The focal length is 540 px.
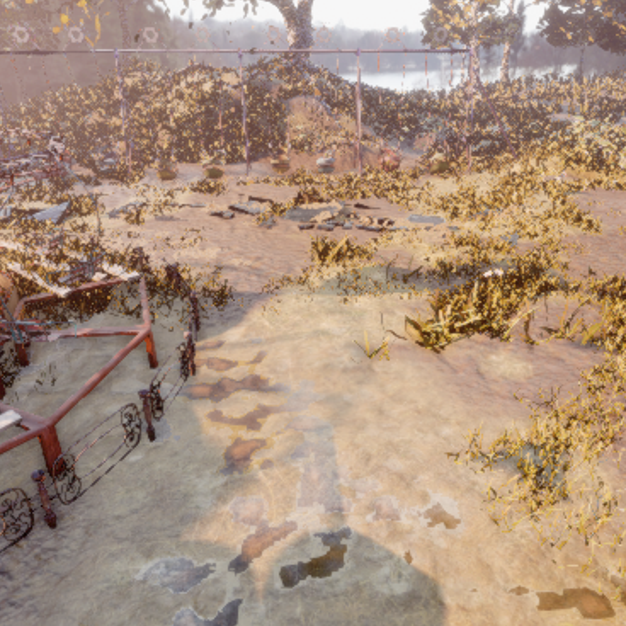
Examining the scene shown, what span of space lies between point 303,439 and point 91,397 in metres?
4.25

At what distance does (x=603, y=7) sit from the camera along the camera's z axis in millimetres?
54257

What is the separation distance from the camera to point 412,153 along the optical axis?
3708cm

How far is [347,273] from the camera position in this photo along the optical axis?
50.8 ft

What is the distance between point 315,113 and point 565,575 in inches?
1354

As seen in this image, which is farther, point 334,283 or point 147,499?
point 334,283

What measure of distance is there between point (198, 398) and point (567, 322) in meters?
7.88

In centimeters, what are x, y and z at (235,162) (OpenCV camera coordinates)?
(-463, -916, 3327)

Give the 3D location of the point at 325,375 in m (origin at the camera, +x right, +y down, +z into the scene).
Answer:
(0.27, 1.21, 10.67)

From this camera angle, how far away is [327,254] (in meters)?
17.0

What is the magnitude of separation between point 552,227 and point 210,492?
15093 millimetres

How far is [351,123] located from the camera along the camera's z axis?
35.8 metres

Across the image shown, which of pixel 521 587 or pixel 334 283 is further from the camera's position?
pixel 334 283

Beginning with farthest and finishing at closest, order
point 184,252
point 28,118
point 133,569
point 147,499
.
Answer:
point 28,118 → point 184,252 → point 147,499 → point 133,569

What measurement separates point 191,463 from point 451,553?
411 cm

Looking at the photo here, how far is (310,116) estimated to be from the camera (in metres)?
36.0

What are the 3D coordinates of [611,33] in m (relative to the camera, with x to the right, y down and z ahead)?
(24.77, -23.19, 43.43)

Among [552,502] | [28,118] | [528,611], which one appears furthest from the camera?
[28,118]

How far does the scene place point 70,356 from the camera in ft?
38.3

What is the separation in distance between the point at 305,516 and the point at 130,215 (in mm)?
16631

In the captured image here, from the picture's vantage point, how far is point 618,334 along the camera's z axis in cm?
1119

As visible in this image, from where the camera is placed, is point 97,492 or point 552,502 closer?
point 552,502

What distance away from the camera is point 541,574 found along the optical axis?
21.1 ft
